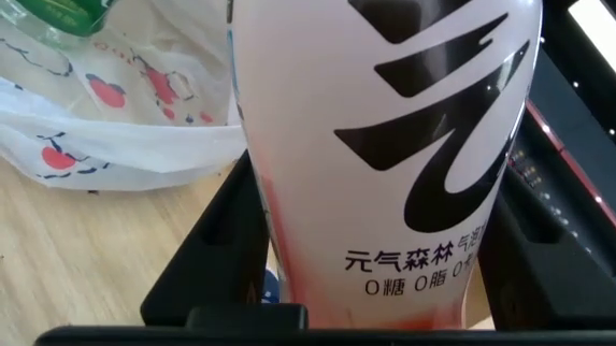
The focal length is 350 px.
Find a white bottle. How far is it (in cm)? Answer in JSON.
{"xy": [386, 120], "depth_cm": 5.8}
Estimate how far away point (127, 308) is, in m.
0.186
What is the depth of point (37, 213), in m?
0.177
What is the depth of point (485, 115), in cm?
6.3
